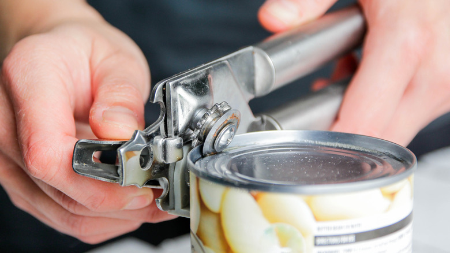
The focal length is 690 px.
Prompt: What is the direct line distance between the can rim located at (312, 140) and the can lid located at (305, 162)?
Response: 1.8 cm

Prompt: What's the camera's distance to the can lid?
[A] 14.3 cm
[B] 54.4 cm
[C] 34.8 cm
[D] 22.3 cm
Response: [D]

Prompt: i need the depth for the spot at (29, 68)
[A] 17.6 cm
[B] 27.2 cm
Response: [B]

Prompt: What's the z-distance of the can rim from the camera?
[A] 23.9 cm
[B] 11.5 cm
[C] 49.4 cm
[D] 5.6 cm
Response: [A]

